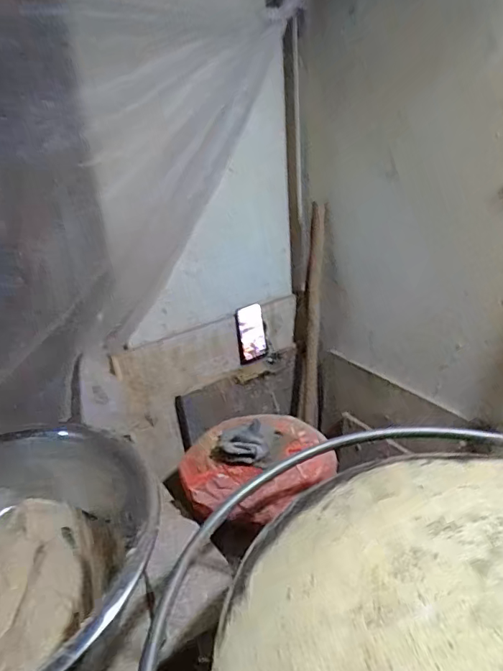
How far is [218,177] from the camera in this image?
113.7cm

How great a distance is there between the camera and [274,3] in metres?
1.17

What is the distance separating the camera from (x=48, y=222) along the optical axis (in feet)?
3.38

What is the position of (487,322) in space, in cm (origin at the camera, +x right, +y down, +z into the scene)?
(50.5, -2.8, 103.1)

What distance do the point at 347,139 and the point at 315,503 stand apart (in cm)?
92.5

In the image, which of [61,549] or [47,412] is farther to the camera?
[47,412]

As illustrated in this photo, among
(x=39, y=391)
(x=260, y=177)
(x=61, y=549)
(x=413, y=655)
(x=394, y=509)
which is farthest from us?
(x=260, y=177)

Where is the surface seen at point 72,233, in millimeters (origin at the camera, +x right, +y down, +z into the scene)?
(-390, -222, 1052)

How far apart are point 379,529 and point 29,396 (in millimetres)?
789

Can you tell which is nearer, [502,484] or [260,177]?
[502,484]

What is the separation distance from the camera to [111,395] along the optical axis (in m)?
1.09

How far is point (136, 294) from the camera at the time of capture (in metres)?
1.16

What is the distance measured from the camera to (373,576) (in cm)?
59.5

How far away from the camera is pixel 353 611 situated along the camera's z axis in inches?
21.93

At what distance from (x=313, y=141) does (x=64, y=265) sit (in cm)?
67.6

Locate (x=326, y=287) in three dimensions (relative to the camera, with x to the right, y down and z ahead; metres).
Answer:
(0.216, -0.140, 1.389)

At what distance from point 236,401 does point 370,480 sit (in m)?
0.64

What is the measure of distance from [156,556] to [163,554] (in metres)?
0.02

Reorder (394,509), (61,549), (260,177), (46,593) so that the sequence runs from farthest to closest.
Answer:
(260,177) → (61,549) → (46,593) → (394,509)

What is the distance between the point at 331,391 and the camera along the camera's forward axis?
4.611 ft

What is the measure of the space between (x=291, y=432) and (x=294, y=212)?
596mm

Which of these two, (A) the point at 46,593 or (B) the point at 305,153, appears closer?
(A) the point at 46,593

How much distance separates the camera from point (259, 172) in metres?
1.21
